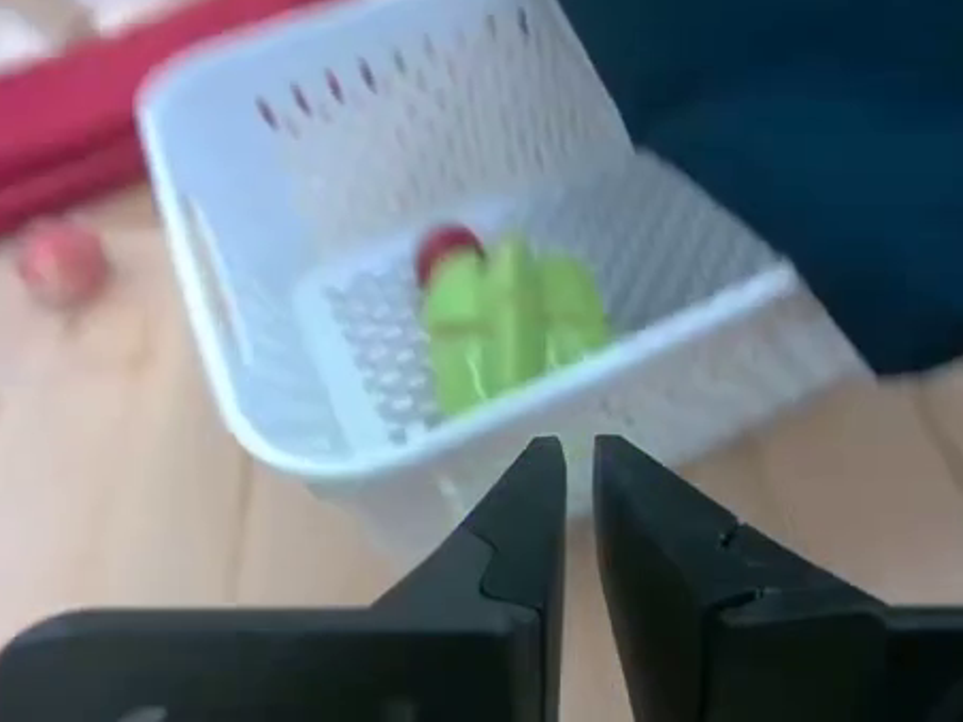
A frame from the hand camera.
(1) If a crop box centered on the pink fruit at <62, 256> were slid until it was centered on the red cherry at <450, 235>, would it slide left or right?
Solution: Right
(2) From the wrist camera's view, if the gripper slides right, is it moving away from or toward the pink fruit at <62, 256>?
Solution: Away from
